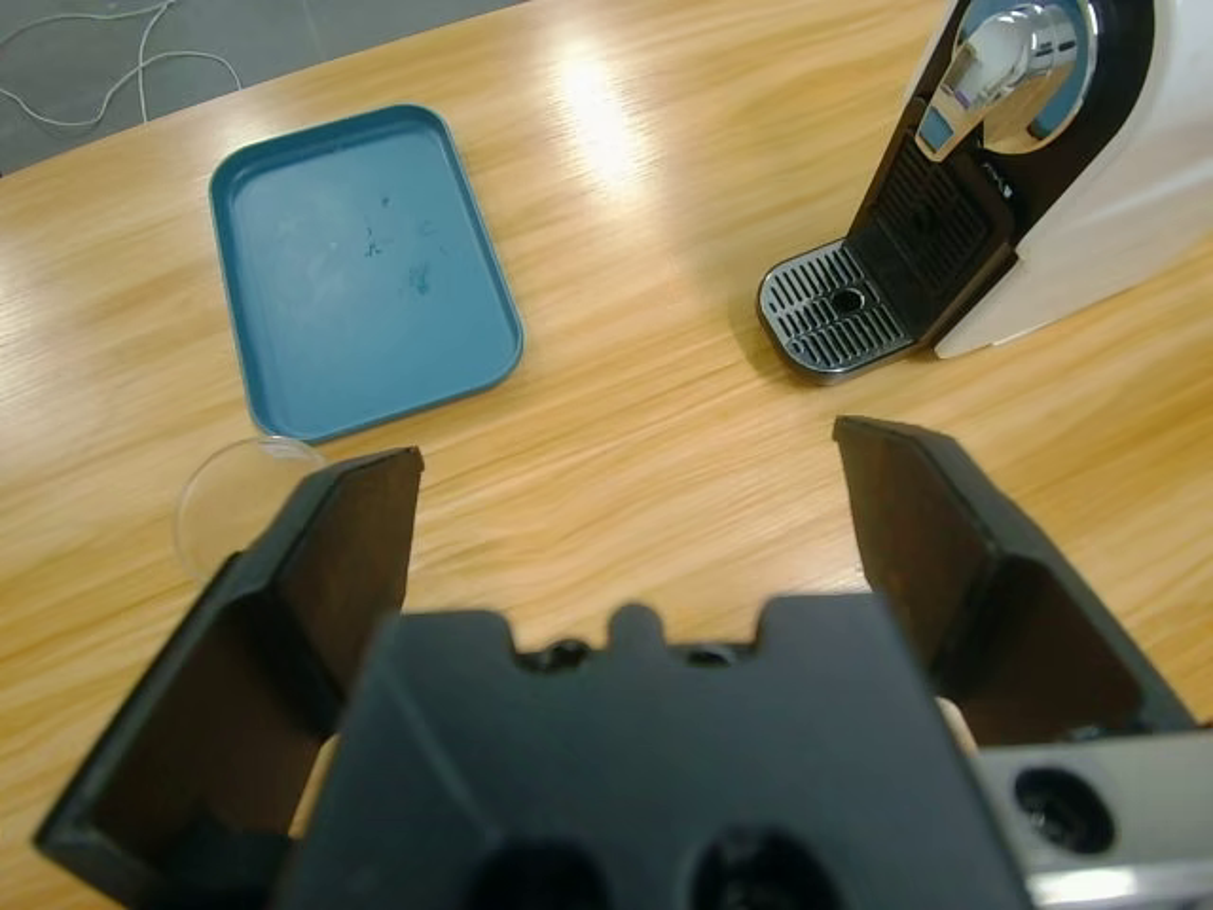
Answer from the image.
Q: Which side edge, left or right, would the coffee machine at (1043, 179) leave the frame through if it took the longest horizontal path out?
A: left
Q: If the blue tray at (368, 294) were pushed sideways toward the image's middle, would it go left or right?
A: right
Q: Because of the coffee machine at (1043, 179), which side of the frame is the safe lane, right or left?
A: left
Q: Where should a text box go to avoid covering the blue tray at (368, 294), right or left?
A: right
